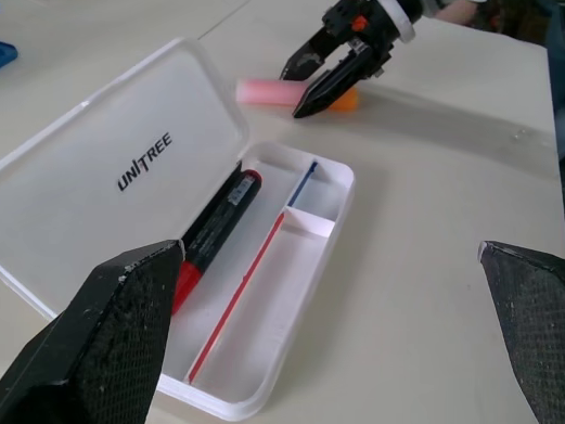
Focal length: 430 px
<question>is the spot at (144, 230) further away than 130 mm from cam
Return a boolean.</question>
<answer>true</answer>
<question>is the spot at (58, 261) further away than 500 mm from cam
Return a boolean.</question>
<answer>false</answer>
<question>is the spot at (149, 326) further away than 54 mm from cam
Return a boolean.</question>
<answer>true</answer>
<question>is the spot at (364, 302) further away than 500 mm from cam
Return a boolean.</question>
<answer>false</answer>
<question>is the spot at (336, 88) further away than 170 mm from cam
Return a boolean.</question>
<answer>true</answer>
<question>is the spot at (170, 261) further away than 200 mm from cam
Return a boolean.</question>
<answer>false</answer>
